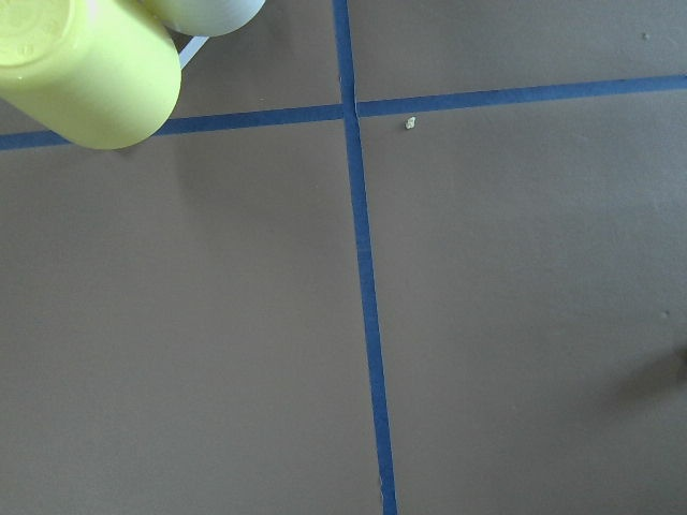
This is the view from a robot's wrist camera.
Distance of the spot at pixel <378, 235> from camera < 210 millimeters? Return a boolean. False
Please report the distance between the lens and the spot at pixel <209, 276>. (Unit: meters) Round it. 0.33 meters
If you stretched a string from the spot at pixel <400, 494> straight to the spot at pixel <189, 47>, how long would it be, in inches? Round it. 13 inches
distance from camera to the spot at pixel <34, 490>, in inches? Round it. 13 inches
